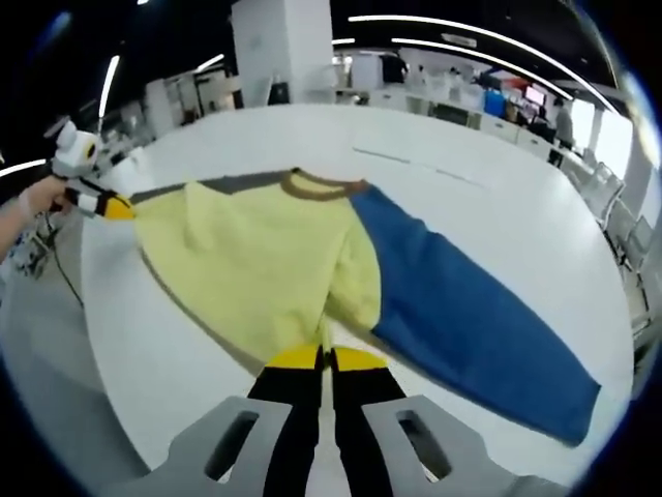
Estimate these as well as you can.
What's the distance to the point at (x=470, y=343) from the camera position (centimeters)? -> Approximately 13.9 centimeters.
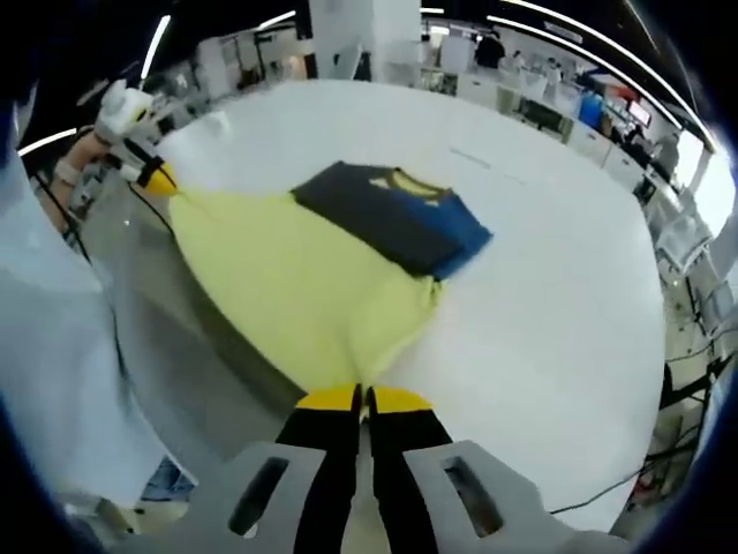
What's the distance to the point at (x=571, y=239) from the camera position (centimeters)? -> Approximately 35.8 centimeters.
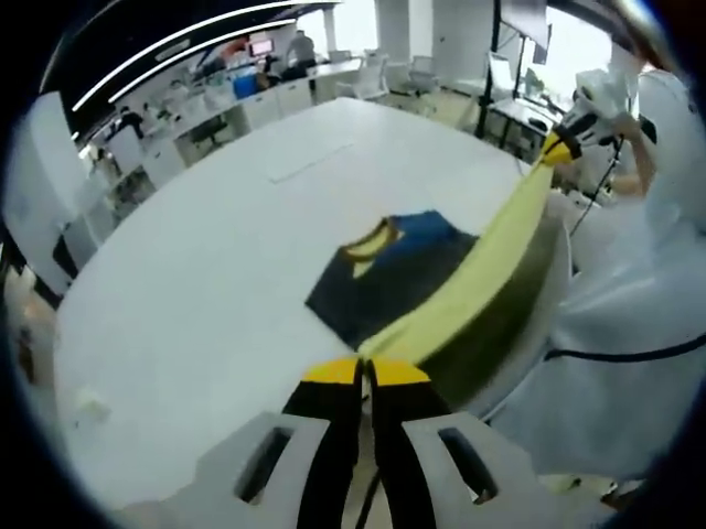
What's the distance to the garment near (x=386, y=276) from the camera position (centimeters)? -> Approximately 42.9 centimeters.
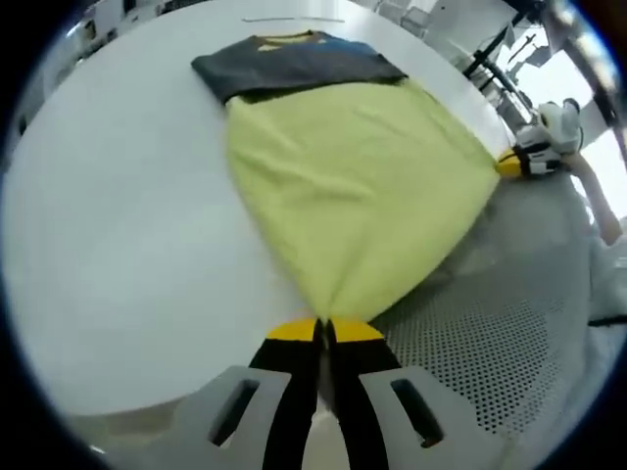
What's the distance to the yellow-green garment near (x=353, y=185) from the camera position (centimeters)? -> Approximately 16.6 centimeters.
